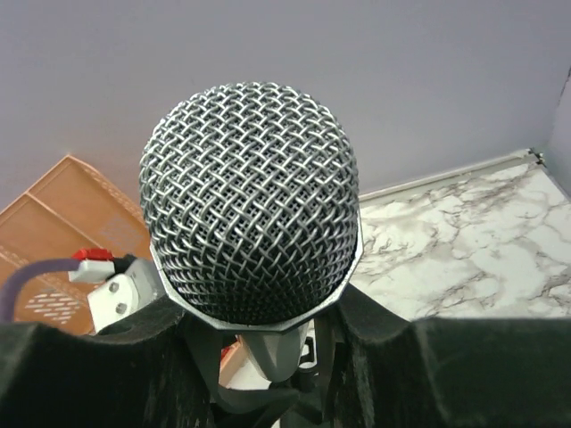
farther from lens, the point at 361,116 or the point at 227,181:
point at 361,116
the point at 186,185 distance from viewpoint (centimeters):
7
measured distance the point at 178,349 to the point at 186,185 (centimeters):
3
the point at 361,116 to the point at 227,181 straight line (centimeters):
53
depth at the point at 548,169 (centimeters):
62
